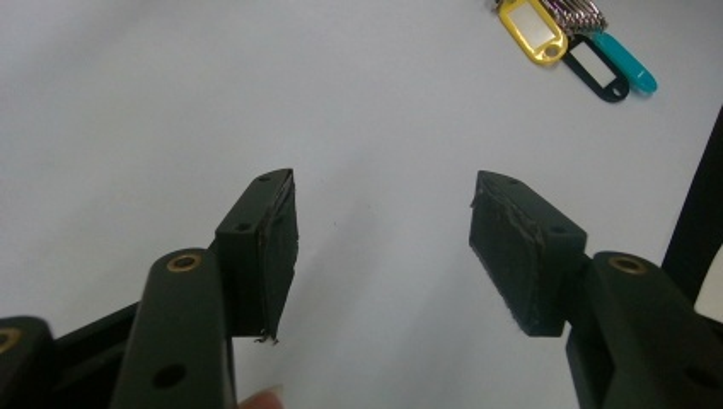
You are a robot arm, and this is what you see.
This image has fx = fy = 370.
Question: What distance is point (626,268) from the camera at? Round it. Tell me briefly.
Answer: Close to 3 inches.

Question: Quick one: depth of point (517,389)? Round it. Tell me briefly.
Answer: 6 inches from the camera.

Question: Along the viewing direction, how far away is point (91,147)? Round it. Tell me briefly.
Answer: Looks like 6 inches.

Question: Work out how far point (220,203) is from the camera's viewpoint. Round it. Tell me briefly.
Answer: 6 inches, roughly.

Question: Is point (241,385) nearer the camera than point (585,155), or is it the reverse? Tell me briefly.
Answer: Point (241,385).

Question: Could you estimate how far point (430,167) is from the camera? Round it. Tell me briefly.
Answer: Point (430,167) sits about 7 inches away.

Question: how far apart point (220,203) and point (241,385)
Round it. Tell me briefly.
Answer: Roughly 3 inches.

